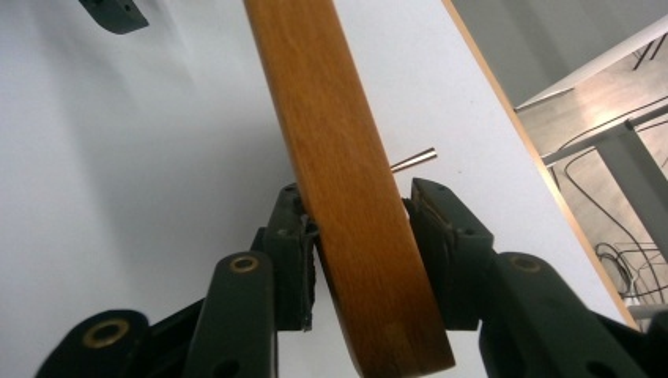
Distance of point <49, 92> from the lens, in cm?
roughly 17.9 cm
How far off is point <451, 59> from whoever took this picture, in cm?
roughly 38.2 cm
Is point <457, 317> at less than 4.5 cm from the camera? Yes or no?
no
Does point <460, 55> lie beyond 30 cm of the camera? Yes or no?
yes
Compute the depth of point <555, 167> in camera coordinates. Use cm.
roughly 181.6 cm
